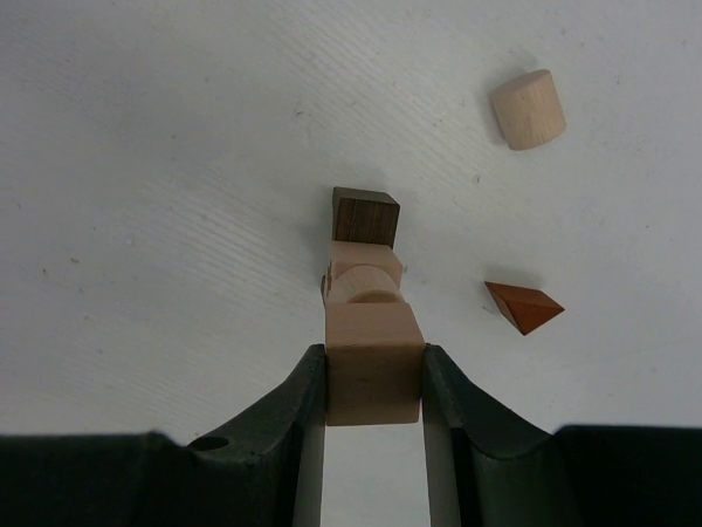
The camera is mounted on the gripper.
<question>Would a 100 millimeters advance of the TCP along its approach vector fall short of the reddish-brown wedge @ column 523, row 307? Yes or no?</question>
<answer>No</answer>
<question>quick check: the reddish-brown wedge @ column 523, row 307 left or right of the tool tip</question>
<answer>Right</answer>
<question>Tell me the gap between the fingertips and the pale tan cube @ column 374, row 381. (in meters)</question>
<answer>Around 0.020 meters</answer>
